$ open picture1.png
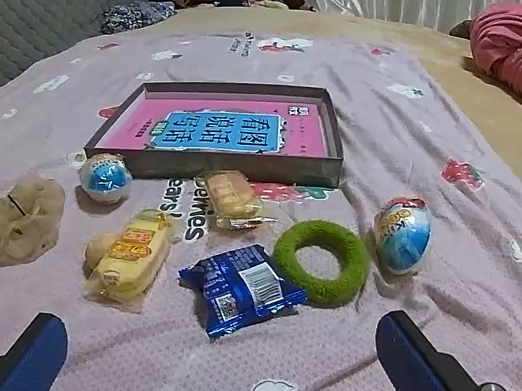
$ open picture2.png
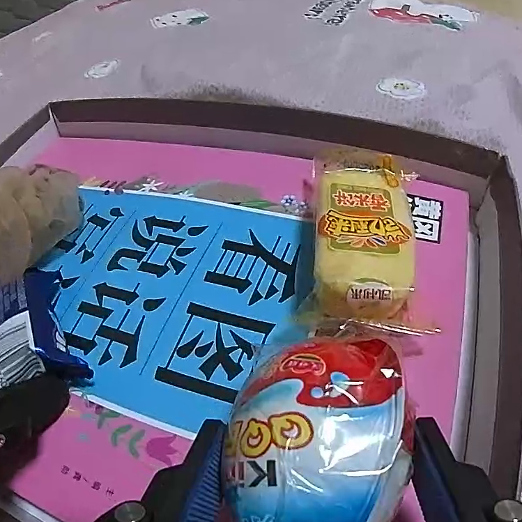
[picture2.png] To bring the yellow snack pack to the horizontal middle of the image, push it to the left.
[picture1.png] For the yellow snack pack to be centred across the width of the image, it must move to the right.
